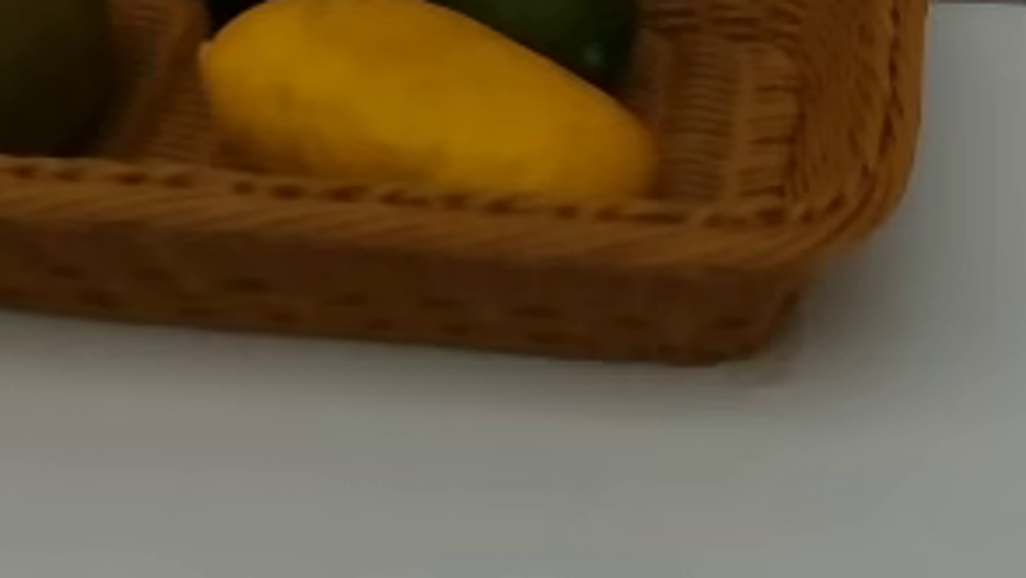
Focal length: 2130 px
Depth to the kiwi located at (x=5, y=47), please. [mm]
554mm.
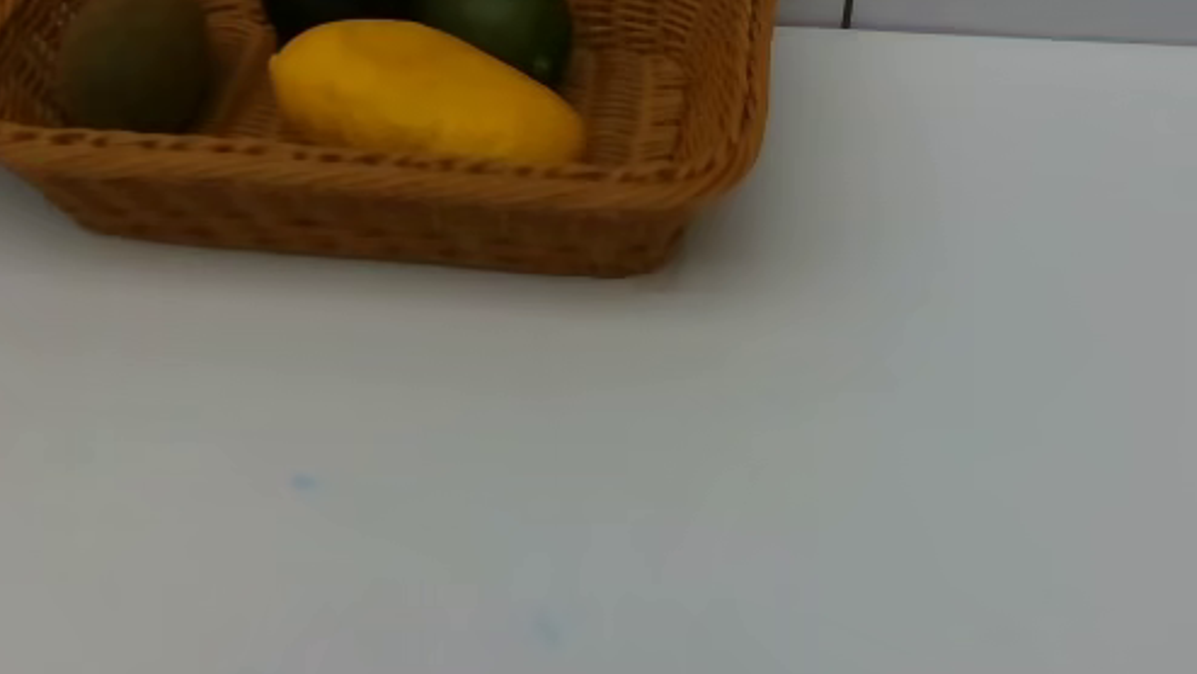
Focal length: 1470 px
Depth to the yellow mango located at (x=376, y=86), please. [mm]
538mm.
